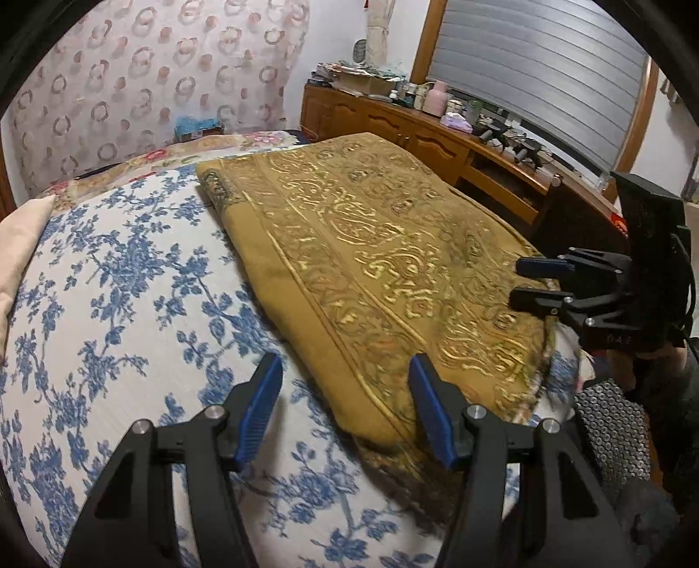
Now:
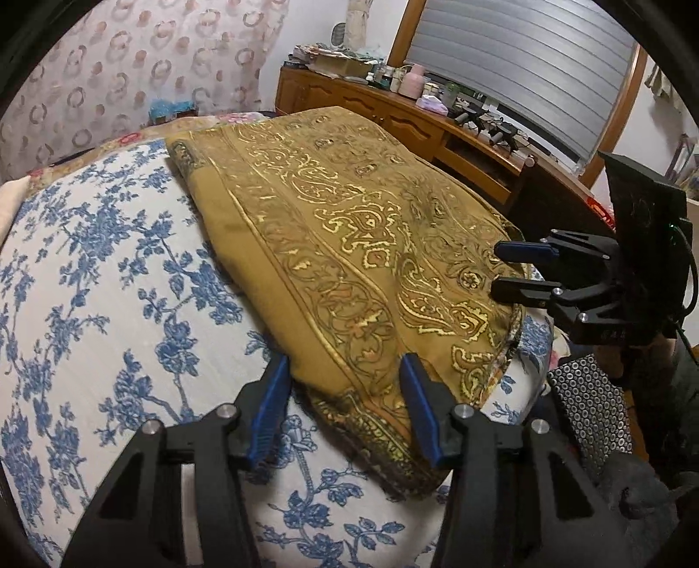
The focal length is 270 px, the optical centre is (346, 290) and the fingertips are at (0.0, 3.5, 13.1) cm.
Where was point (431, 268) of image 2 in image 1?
[468, 311]
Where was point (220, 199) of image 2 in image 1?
[259, 241]
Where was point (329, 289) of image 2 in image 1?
[375, 342]
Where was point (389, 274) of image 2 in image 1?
[432, 323]
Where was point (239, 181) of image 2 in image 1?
[276, 220]
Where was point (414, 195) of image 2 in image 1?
[452, 234]
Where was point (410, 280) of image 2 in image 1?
[449, 327]
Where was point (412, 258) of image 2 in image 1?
[451, 303]
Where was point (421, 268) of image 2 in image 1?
[459, 313]
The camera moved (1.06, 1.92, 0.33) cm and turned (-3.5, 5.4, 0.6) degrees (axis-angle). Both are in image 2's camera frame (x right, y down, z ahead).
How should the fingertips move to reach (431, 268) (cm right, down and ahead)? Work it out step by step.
In image 1: (468, 311)
Lens distortion: too large to triangulate
Depth by eye ≈ 18.8 cm
Right of the camera ≈ 6.2 cm
Down from the camera ≈ -1.6 cm
Offset = (right, down, depth) - fingertips = (6.2, -1.6, 18.8) - (0.0, 3.5, 13.1) = (6.2, -5.1, 5.7) cm
Between the fingers? no
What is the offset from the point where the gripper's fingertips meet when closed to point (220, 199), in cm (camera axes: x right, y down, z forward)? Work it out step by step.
In image 1: (259, 241)
Lens distortion: too large to triangulate
Depth by eye ≈ 17.2 cm
Right of the camera ≈ -9.1 cm
Down from the camera ≈ -6.6 cm
Offset = (right, down, depth) - fingertips = (-9.1, -6.6, 17.2) - (0.0, 3.5, 13.1) = (-9.1, -10.1, 4.1) cm
Between the fingers? no
